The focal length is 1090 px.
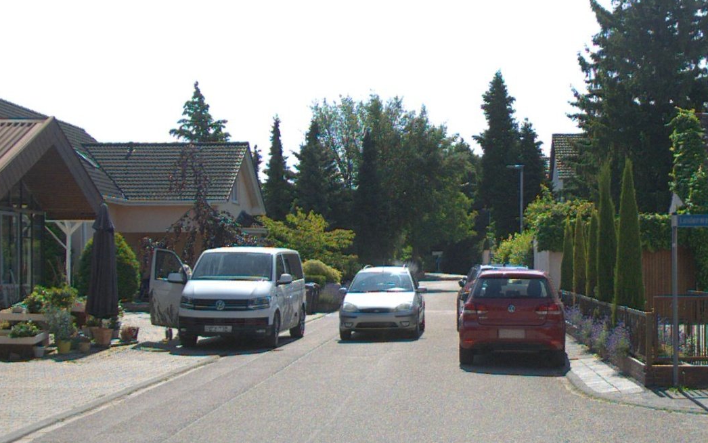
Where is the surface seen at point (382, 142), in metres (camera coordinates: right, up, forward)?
(1.70, 4.51, 66.02)

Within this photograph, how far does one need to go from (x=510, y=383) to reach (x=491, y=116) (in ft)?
182

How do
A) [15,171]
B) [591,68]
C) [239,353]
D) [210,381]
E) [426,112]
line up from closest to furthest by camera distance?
[210,381]
[239,353]
[15,171]
[591,68]
[426,112]

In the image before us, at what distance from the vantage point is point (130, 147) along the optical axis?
49313mm

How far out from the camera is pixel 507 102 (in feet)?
226

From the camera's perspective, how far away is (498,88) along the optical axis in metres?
69.0

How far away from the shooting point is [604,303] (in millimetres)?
18605

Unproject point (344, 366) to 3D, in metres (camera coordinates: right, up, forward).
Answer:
(-0.14, -2.19, 17.32)

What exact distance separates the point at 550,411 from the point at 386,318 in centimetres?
1173

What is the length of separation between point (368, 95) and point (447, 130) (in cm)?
547

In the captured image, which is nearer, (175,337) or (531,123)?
(175,337)

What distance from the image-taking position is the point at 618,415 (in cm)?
1128

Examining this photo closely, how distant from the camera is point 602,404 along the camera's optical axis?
40.0ft

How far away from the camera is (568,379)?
15.5m

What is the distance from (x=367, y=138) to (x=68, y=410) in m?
51.5

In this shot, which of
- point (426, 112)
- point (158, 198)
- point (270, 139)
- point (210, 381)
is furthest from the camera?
point (426, 112)

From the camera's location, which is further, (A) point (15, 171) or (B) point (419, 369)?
(A) point (15, 171)

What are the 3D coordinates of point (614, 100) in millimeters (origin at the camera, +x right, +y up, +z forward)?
(13238, 5892, 54906)

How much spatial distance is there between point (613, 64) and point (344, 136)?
1755 cm

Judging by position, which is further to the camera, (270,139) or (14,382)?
(270,139)

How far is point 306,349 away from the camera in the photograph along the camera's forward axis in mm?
21033

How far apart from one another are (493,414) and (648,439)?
2154 mm

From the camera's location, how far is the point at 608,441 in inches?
376
